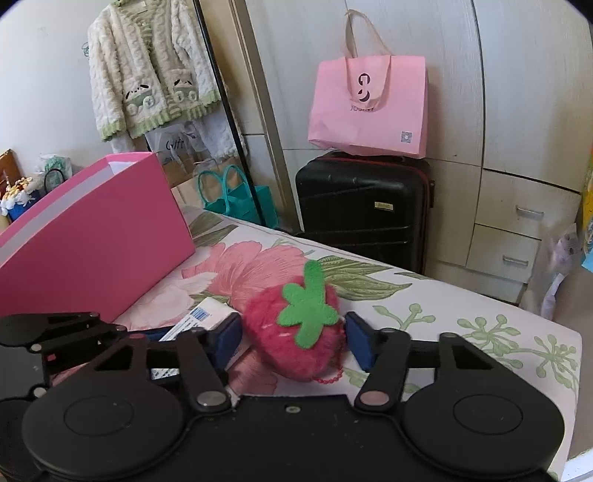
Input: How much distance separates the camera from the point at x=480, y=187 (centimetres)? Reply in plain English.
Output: The distance between the lens and the point at x=480, y=187 is 65.5 centimetres.
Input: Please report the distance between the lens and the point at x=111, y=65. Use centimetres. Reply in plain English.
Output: Seen from the camera, the point at x=111, y=65 lies at a depth of 67.9 centimetres.
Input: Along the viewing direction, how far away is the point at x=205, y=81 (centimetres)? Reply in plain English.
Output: Seen from the camera, the point at x=205, y=81 lies at a depth of 92.0 centimetres.
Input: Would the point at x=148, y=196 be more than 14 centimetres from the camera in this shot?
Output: yes
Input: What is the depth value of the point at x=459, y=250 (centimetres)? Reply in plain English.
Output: The estimated depth of the point at x=459, y=250 from the camera is 82.7 centimetres.
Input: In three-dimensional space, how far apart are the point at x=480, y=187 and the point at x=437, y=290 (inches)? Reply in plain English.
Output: A straight line from the point at x=480, y=187 to the point at x=437, y=290 would be 27.3 inches long.
